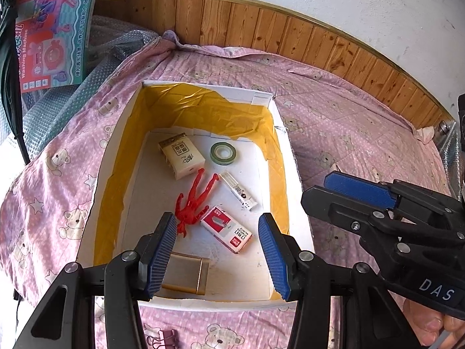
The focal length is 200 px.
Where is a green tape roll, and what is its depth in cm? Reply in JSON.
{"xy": [224, 154], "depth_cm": 37.7}
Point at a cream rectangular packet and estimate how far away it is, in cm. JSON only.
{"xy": [181, 157], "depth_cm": 33.6}
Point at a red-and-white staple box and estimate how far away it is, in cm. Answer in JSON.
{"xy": [226, 233], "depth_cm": 27.9}
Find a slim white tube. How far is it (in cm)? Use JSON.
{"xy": [238, 195], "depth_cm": 32.8}
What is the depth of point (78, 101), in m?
0.411
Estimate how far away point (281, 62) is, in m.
0.619
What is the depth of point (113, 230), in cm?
23.4
